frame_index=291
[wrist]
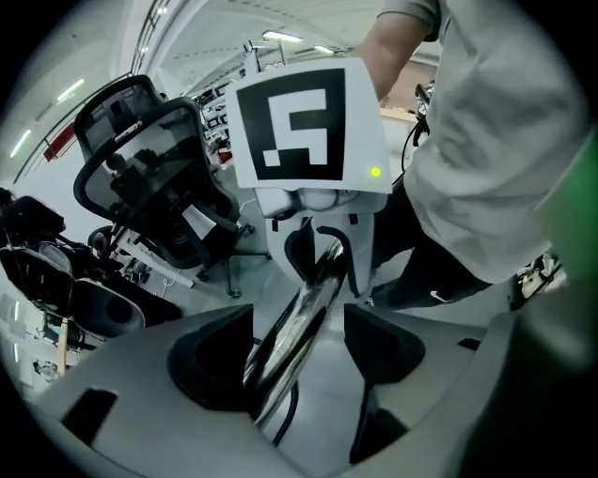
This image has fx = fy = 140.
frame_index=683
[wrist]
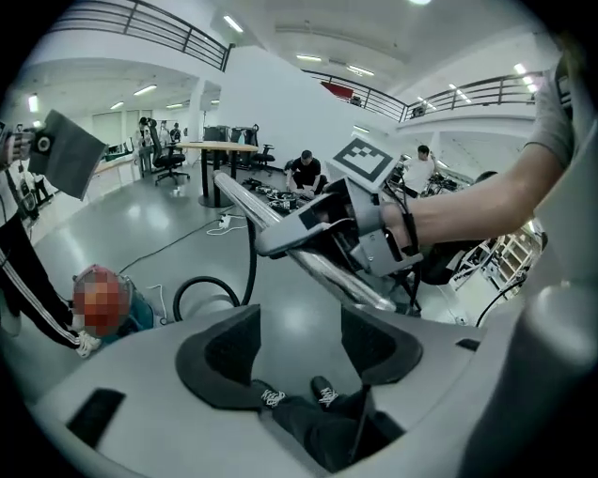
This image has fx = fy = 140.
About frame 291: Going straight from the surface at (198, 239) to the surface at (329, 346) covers 91.9 cm.
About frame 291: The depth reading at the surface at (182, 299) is 98.8 cm.
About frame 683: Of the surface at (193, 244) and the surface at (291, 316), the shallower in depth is the surface at (291, 316).
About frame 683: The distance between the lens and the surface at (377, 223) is 12.9 cm.
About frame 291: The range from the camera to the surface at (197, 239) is 57.1 cm.
